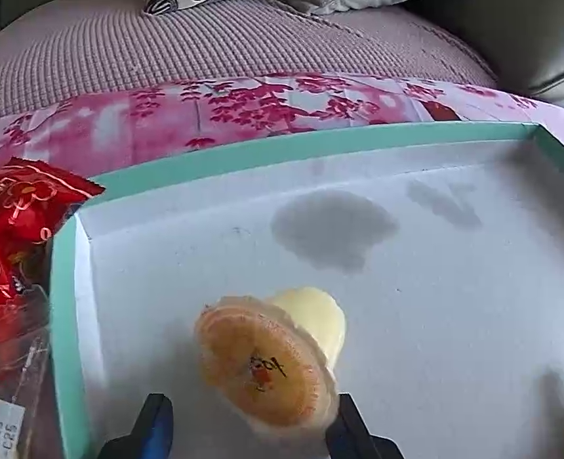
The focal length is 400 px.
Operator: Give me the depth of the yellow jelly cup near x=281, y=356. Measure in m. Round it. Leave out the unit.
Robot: 0.10
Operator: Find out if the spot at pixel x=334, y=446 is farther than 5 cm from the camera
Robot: yes
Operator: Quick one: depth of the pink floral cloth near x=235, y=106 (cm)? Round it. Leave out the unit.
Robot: 25
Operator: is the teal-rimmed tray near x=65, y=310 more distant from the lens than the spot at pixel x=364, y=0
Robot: no
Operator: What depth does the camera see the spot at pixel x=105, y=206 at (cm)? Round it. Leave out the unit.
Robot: 16
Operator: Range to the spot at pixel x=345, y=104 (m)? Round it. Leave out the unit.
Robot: 0.27
